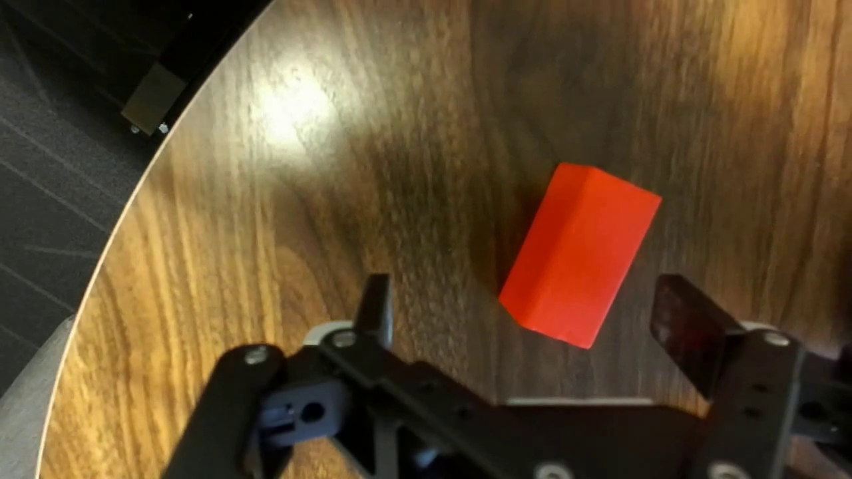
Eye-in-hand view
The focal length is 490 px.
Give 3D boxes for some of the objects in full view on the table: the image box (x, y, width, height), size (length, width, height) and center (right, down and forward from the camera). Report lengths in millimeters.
red rectangular block: [499, 164, 162, 184], [59, 30, 32], [53, 4, 183] mm

